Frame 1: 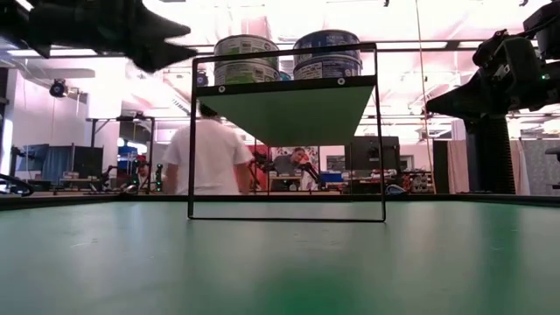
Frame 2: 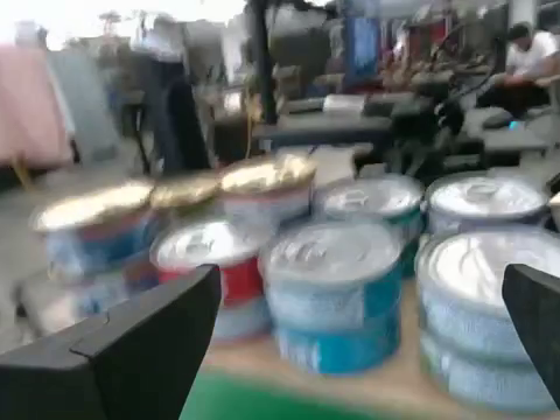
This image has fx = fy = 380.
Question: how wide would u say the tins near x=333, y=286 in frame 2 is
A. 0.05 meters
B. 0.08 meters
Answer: B

